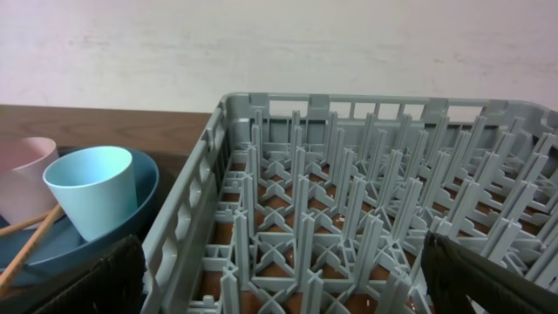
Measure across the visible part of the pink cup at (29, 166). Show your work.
True size ~ 8.8 cm
Edge pixels: (29, 138), (29, 218)
Size in pixels = 218 - 138 = 80 px
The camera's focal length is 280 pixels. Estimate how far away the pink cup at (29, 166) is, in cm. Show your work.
Depth = focal length * true size / size in pixels = 280 * 8.8 / 80 = 30.8 cm
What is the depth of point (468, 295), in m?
0.067
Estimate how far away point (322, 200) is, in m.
0.359
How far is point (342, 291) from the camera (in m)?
0.249
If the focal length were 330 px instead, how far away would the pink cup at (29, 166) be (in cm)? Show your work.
Depth = focal length * true size / size in pixels = 330 * 8.8 / 80 = 36.3 cm
